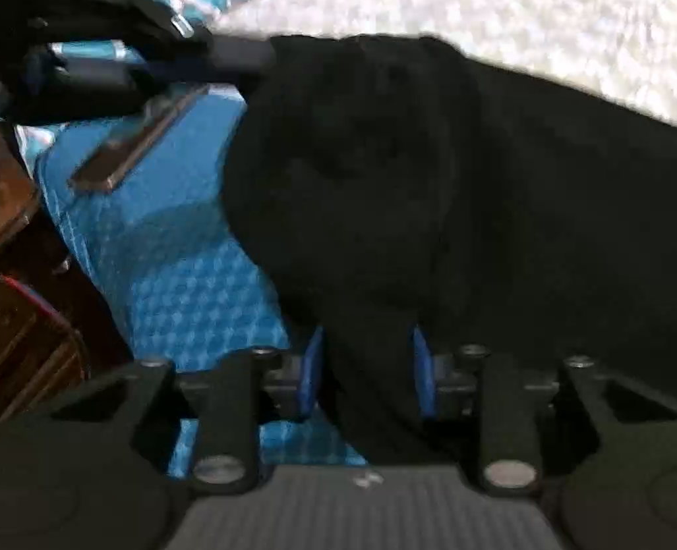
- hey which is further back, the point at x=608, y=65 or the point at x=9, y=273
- the point at x=9, y=273
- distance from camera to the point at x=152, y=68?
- 18.2 cm
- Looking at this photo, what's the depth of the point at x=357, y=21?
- 42.2 cm
